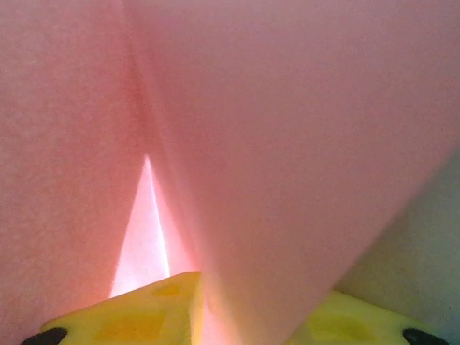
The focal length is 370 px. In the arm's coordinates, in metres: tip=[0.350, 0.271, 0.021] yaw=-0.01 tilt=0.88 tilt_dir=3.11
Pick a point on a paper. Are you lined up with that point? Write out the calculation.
Paper: at (262, 102)
Spot straight below the gripper: (237, 289)
Error right in the image ~ 0.000 m
Error up in the image ~ 0.048 m
Image right, in the arm's axes = (cos(yaw), sin(yaw)) = (cos(-0.01), sin(-0.01)) = (1.000, -0.010)
Image up, in the arm's axes = (-sin(yaw), cos(yaw)) = (0.010, 1.000)
Move = error right * image right + error up * image up = 0.000 * (1.000, -0.010) + 0.048 * (0.010, 1.000) = (0.000, 0.048) m
Goal = tip + move = (0.350, 0.271) + (0.000, 0.048) = (0.350, 0.319) m
Length of the move = sqrt(0.000**2 + 0.048**2) = 0.048 m
Lined up (within 0.02 m)? 0.048 >= 0.02, so no
